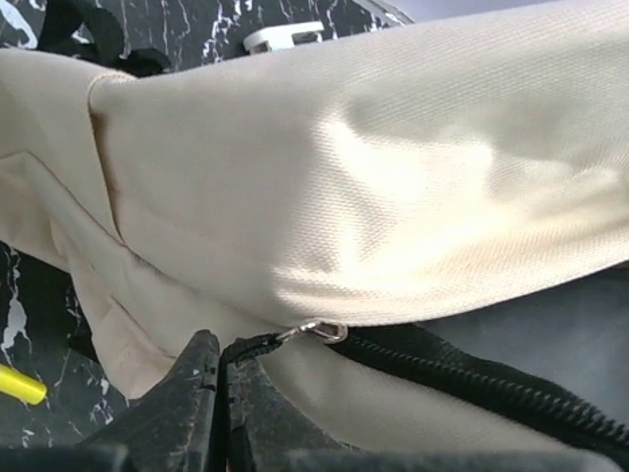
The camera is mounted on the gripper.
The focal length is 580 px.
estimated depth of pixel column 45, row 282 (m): 0.317
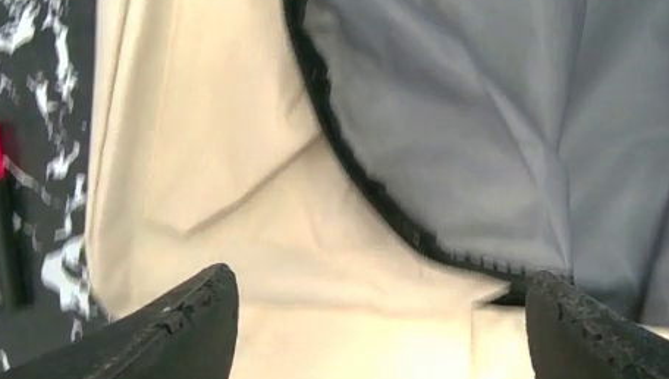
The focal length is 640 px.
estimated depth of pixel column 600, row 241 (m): 0.306
